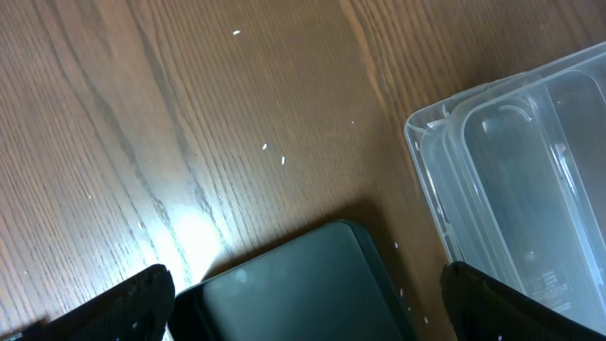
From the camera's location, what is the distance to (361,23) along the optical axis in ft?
0.96

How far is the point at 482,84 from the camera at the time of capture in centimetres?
29.3

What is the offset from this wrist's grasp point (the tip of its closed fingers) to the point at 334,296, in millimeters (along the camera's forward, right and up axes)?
(199, 29, -87)

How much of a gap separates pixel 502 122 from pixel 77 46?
0.41 m

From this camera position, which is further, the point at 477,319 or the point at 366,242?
the point at 366,242

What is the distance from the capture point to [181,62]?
0.29 meters

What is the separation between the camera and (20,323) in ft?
0.97

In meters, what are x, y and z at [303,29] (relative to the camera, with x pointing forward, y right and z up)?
(0.293, -0.002, 0.135)

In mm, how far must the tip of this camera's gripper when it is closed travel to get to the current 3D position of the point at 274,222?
203

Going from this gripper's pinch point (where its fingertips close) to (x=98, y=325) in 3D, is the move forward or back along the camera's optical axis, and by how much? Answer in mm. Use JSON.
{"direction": "back", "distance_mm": 30}

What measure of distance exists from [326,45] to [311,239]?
0.607 ft

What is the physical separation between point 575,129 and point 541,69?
10.3 cm

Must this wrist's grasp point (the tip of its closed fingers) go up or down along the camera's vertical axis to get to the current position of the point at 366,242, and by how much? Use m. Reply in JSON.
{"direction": "down", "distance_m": 0.034}

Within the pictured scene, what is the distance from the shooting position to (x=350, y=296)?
29.5cm

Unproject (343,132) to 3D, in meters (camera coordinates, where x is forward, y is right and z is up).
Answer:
(0.294, 0.036, 0.037)

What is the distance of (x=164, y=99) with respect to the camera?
0.29 m

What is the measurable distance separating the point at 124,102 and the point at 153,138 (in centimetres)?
4.5

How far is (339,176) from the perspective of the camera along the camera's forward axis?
0.29m

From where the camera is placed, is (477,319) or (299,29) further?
(299,29)

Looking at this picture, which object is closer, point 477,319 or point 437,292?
point 477,319

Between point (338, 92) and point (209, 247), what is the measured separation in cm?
19.4

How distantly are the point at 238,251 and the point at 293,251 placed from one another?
2.09 inches

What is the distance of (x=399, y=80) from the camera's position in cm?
29.4

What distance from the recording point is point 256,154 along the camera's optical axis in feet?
0.97

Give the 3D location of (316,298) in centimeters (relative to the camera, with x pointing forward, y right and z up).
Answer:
(29.5, 1.1, -12.3)
